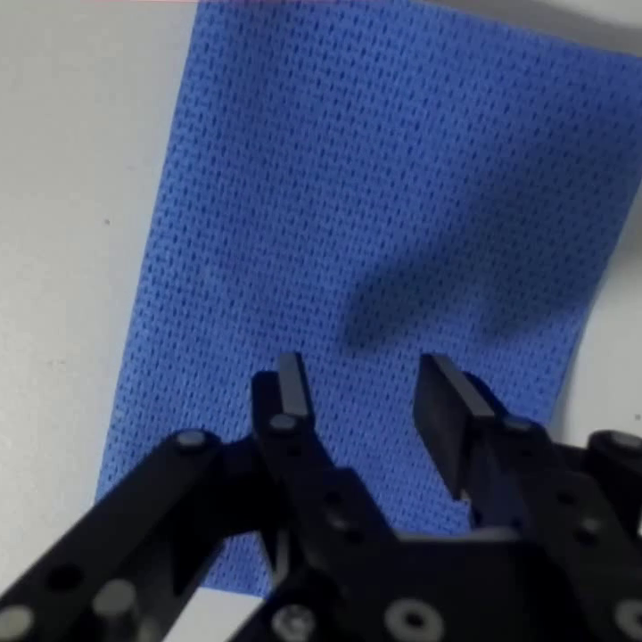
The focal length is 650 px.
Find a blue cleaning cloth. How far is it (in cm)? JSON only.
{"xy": [412, 141], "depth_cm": 18.4}
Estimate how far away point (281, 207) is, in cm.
18.7
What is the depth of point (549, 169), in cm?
18.7
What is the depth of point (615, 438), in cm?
12.6
